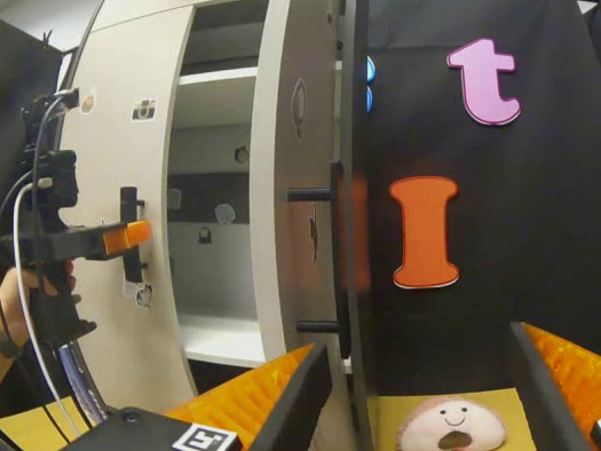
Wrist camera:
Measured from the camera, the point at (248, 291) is 37 centimetres away.
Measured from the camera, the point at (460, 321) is 40 centimetres away.
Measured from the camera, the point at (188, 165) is 38 centimetres away.
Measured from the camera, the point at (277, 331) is 10 centimetres away.
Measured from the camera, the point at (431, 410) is 29 centimetres away.
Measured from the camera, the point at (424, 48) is 41 centimetres away.
